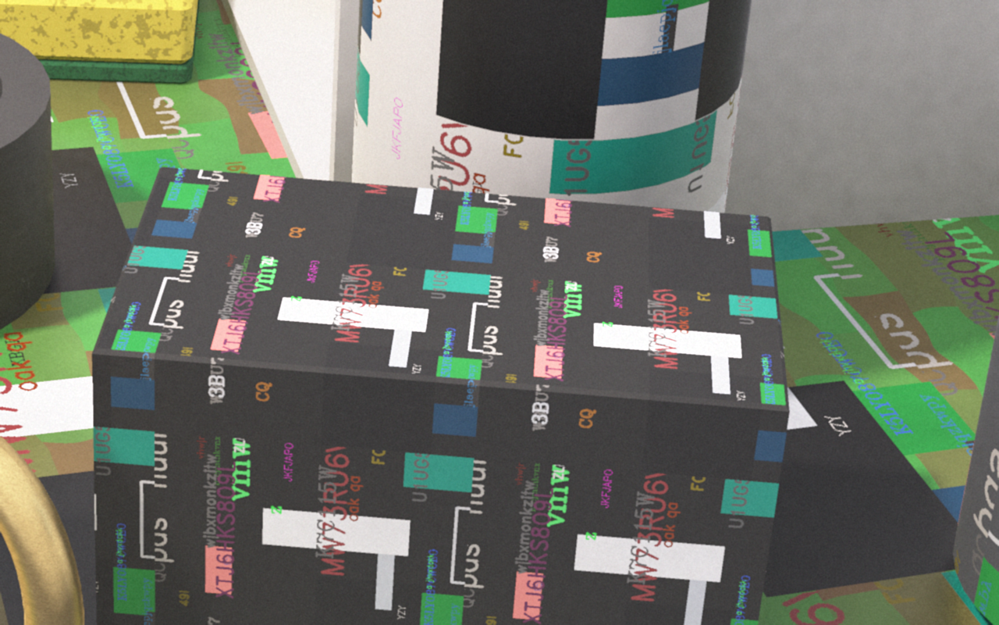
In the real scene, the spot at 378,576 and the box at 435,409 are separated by 1.5 in, point to point.
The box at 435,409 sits 17.8 in from the camera.
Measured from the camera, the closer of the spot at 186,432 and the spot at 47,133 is the spot at 186,432.
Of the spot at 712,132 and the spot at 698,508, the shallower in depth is the spot at 698,508.
